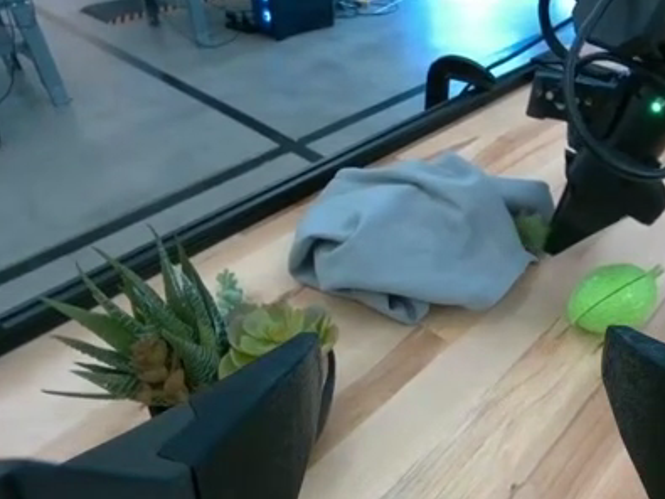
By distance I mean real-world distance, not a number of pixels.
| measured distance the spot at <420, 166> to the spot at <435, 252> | 10.1 centimeters |
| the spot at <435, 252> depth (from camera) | 40.9 centimeters |
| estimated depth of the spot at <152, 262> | 46.8 centimeters |
